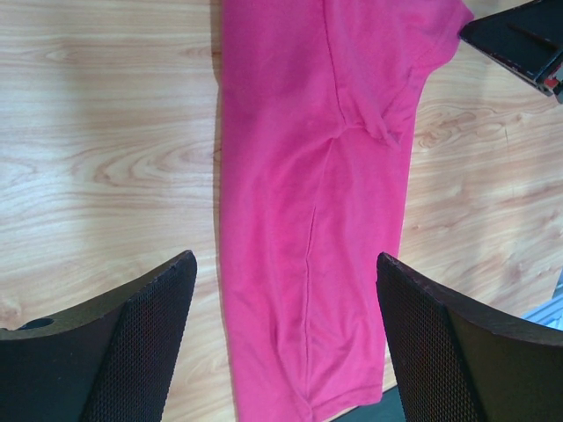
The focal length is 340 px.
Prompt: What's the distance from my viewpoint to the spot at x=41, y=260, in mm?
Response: I'd estimate 219 mm.

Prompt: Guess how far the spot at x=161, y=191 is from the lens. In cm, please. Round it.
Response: Its depth is about 24 cm.

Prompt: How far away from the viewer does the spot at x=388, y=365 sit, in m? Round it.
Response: The camera is 0.47 m from the spot at x=388, y=365.

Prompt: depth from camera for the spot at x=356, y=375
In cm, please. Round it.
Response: I'd say 44 cm.

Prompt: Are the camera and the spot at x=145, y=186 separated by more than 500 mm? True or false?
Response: false

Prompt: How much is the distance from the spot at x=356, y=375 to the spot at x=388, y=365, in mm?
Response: About 57 mm apart.

